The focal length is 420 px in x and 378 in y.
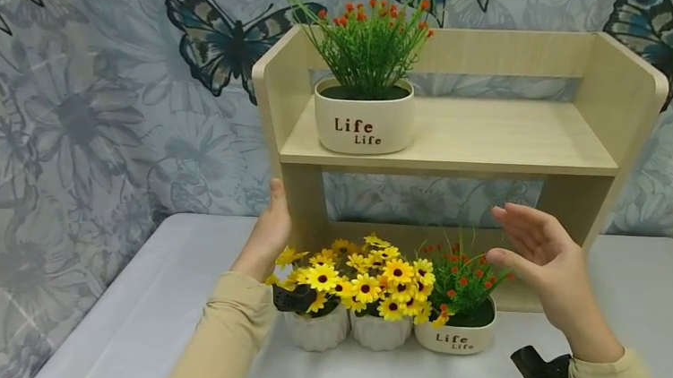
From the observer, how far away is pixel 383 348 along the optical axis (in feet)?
1.857

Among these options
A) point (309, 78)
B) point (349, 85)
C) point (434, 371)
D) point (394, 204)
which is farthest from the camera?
point (394, 204)

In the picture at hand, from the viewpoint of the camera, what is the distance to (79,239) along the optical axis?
669mm

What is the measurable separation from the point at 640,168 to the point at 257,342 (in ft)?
2.269

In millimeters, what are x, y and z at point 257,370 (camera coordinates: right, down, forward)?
(-106, 274, 568)

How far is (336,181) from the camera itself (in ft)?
2.624

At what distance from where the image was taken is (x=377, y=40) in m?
0.439

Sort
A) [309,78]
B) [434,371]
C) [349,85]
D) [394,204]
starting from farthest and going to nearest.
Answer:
1. [394,204]
2. [309,78]
3. [434,371]
4. [349,85]

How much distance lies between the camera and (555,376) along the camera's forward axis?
1.201ft

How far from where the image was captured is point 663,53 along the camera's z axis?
1.749ft

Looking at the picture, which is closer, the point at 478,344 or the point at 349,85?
the point at 349,85

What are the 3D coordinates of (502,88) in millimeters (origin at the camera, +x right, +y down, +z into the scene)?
(248, -168, 616)

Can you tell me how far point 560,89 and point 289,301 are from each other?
0.503 meters

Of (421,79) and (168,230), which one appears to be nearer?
(421,79)

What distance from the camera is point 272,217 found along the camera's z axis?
19.51 inches

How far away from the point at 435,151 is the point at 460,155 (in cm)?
2.9

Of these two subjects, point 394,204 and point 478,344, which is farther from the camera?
point 394,204

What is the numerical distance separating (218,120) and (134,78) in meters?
0.136

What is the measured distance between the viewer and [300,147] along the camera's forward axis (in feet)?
1.691

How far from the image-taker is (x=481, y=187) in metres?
0.729

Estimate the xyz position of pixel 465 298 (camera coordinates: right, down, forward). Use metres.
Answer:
(0.163, 0.154, 0.510)

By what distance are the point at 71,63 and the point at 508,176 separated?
70.1 centimetres

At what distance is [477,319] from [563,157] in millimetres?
266
